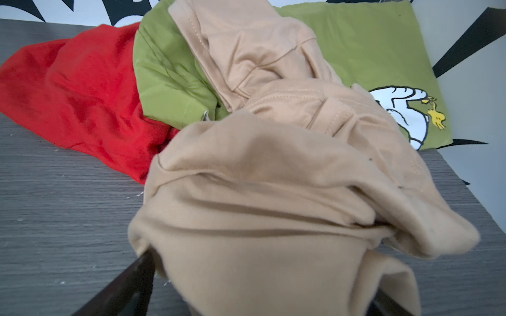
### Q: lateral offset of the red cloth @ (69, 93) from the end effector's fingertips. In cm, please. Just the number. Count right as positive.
-17.2

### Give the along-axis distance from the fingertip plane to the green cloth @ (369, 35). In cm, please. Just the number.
26.4

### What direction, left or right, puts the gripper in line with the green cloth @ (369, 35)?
right

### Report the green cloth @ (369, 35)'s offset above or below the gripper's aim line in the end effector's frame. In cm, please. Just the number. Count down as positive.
-12.5

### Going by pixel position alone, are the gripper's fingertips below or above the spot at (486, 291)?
above

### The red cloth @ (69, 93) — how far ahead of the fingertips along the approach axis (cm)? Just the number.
12.9

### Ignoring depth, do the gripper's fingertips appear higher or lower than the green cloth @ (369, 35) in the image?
lower

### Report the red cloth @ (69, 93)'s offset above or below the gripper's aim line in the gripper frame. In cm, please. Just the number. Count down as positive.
-6.3

